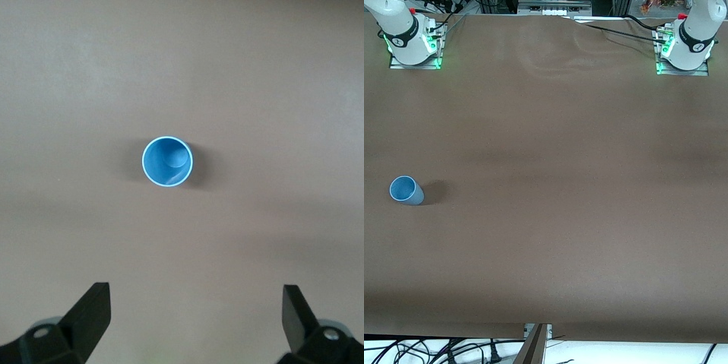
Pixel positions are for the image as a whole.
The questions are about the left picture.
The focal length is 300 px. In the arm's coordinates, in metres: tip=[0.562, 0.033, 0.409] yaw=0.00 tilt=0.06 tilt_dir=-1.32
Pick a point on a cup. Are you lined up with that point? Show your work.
Cup: at (167, 160)
Where the gripper would land: (207, 177)
Offset right in the picture ≈ -0.075 m
Offset up in the picture ≈ 0.035 m
Picture right, in the arm's axes = (cos(yaw), sin(yaw)) = (cos(0.00), sin(0.00)) = (1.000, 0.000)
Picture up, in the arm's axes = (-sin(yaw), cos(yaw)) = (0.000, 1.000)
Move = offset right * picture right + offset up * picture up = -0.075 * (1.000, 0.000) + 0.035 * (0.000, 1.000) = (-0.075, 0.035) m
Target = tip + move = (0.562, 0.033) + (-0.075, 0.035) = (0.487, 0.068) m
Length of the move = sqrt((-0.075)^2 + 0.035^2) = 0.083 m
Lined up (within 0.02 m)? 0.083 >= 0.02, so no
